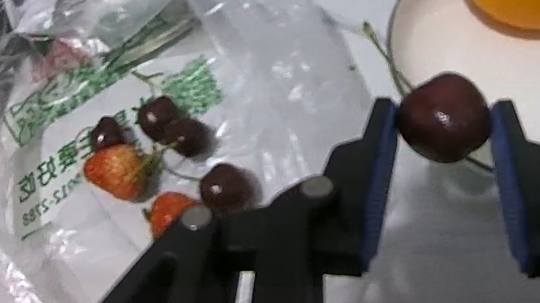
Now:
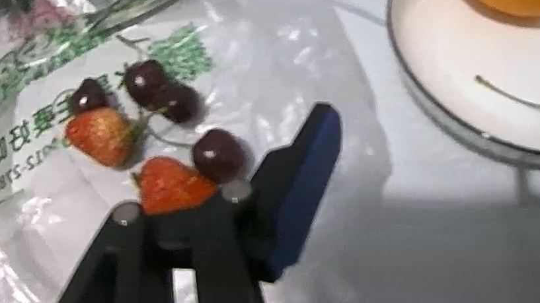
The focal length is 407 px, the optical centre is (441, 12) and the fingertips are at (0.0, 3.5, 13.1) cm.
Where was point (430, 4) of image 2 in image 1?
[436, 23]
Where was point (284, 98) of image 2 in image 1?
[284, 132]
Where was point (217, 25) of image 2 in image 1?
[224, 58]
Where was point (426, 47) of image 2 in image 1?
[434, 67]
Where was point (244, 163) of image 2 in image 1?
[251, 195]
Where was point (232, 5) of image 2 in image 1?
[236, 38]
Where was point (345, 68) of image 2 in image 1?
[337, 102]
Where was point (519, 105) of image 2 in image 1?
[533, 125]
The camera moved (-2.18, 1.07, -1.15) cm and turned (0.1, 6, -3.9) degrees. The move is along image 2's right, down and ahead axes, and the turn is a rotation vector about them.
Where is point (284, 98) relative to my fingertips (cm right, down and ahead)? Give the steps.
Match in image 1: (284, 132)
Lens distortion: significant, but it mostly cancels in the depth
With the camera's turn undone = (284, 132) rotated by (-0.1, -6, 3.9) degrees = (224, 126)
Parallax in x = 224 - 284 = -60 px
Pixels from centre = 224 - 441 = -217 px
Depth = (focal length × move right - pixels from centre × move ahead) / parallax = (407 × (-2.18) - (-217) × (-1.15)) / (-60) = (-887.26 - 249.55) / (-60) = -1136.81 / (-60) = 18.9 cm
Right of the camera ≈ -7.8 cm
Down from the camera ≈ 4.3 cm
Offset = (right, down, depth) - fingertips = (-7.8, 4.3, 18.9) - (0.0, 3.5, 13.1) = (-7.8, 0.8, 5.8) cm
Between the fingers? no
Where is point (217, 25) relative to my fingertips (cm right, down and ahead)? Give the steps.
Match in image 1: (224, 58)
Lens distortion: significant, but it mostly cancels in the depth
With the camera's turn undone = (224, 58) rotated by (-0.1, -6, 3.9) degrees = (163, 44)
Parallax in x = 163 - 217 = -54 px
Pixels from centre = 163 - 441 = -278 px
Depth = (focal length × move right - pixels from centre × move ahead) / parallax = (407 × (-2.18) - (-278) × (-1.15)) / (-54) = (-887.26 - 319.7) / (-54) = -1206.96 / (-54) = 22.4 cm
Right of the camera ≈ -13.8 cm
Down from the camera ≈ 0.8 cm
Offset = (right, down, depth) - fingertips = (-13.8, 0.8, 22.4) - (0.0, 3.5, 13.1) = (-13.8, -2.7, 9.3) cm
Between the fingers? no
